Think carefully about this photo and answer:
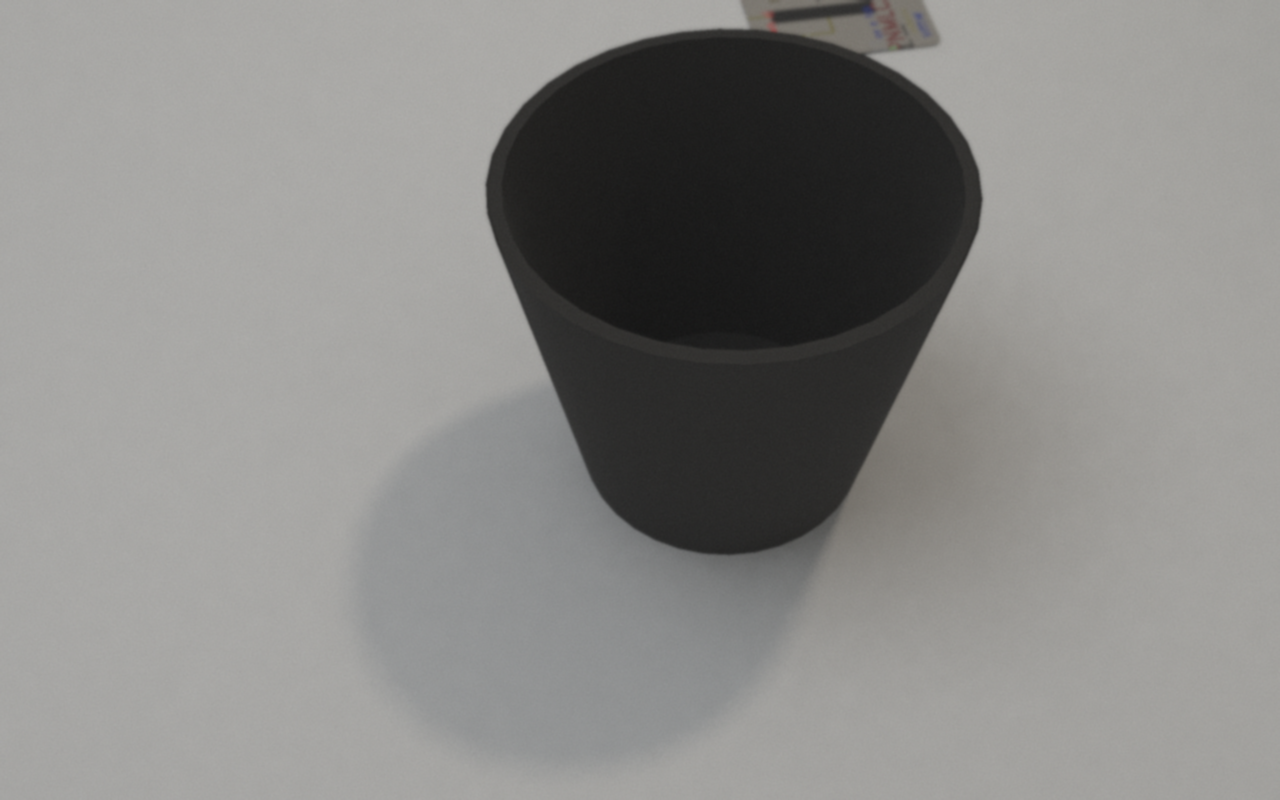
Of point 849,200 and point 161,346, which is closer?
point 849,200

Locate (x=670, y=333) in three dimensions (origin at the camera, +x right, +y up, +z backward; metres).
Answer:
(0.007, 0.016, -0.320)

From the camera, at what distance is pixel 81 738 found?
0.869 ft

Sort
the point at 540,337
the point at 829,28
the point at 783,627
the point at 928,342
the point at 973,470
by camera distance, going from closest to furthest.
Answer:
the point at 540,337
the point at 783,627
the point at 973,470
the point at 928,342
the point at 829,28

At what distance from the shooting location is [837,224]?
0.954 feet

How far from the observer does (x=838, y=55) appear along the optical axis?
0.269 meters

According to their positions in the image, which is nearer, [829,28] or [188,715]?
[188,715]

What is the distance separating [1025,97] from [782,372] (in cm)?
19.8

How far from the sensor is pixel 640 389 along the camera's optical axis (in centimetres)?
23.3

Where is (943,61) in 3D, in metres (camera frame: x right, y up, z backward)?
(0.088, 0.098, -0.393)

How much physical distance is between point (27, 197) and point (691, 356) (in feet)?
0.758

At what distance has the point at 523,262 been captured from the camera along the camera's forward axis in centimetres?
23.5

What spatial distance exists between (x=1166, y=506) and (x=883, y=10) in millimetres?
186

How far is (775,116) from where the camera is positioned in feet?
0.930

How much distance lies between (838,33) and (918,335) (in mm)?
190

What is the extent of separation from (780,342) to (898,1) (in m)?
0.148

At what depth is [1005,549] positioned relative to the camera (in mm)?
287

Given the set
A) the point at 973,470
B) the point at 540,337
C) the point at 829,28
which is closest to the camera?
the point at 540,337

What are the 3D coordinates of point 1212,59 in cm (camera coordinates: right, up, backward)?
(16.5, 9.8, -39.1)

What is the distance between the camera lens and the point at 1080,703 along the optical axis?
265 millimetres

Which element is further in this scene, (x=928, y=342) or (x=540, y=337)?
(x=928, y=342)

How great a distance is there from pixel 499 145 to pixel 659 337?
0.079 meters

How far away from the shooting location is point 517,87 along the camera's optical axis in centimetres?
39.0
